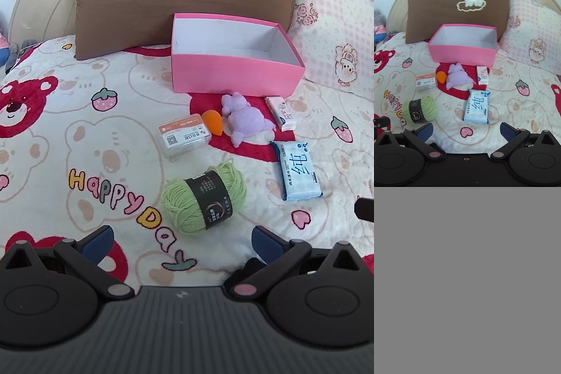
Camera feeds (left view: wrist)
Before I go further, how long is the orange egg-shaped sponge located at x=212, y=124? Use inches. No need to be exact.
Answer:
2 in
